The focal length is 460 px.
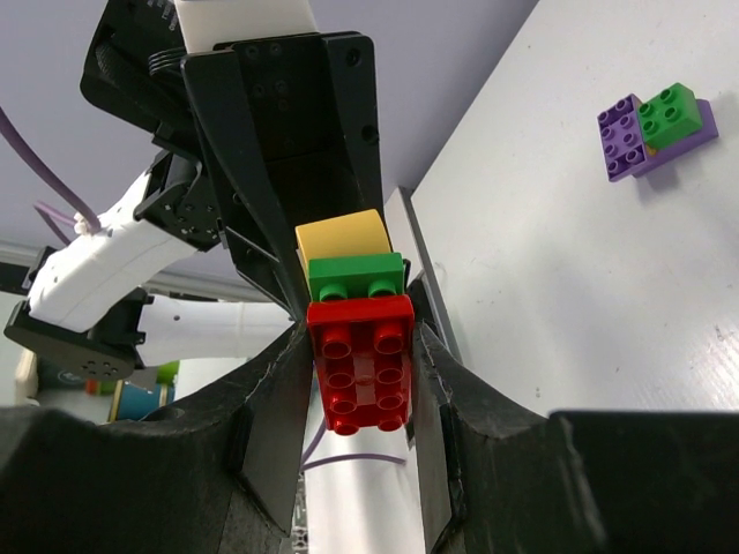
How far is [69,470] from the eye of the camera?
37mm

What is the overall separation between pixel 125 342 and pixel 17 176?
14.43 inches

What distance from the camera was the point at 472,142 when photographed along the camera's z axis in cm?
60.1

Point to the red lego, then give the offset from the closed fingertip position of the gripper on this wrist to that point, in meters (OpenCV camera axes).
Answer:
(360, 364), offset (-0.001, 0.010, -0.003)

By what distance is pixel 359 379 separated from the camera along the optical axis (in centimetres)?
15.1

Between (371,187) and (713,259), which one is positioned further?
(713,259)

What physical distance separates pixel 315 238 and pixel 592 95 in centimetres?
38.1

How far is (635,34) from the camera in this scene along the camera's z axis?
0.397 metres

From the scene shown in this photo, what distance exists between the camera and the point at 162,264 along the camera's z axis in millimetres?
373

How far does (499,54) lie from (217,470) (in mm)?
680

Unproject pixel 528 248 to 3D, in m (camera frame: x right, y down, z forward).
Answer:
(0.154, -0.027, 0.467)

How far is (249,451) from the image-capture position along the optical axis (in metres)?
0.074

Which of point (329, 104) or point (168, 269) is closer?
point (329, 104)

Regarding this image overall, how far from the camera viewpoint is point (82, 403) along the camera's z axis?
7.512 ft

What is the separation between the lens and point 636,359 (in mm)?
339

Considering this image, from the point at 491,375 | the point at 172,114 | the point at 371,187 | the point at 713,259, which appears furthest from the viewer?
the point at 491,375

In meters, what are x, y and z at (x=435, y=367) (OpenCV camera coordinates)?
(0.013, 0.021, 0.101)

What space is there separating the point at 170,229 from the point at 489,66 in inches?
19.77
